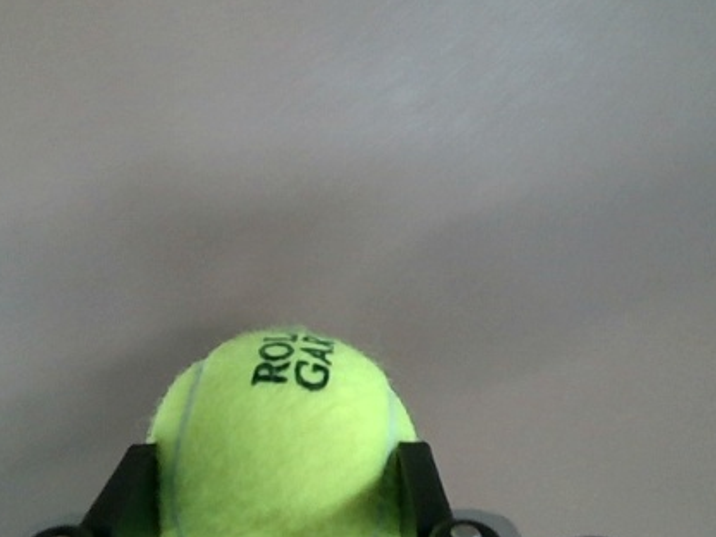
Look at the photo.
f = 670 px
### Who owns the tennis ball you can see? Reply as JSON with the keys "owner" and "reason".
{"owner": null, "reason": "The photo doesn't show who the ball belongs to, so I can't tell."}

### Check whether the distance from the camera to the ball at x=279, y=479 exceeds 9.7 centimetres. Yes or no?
Yes.

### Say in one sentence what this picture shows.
A yellow-green tennis ball with dark lettering is held between two black gripper fingers in front of a plain, blurry grey surface.

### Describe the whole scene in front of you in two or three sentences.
My two black gripper fingers are on either side of a fuzzy yellow-green tennis ball at the bottom of the view. The ball has pale seams and partly visible dark printing. Behind it is a plain greyish surface with soft shadows and a faint sheen.

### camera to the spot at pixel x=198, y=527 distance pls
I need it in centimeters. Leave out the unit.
13.6

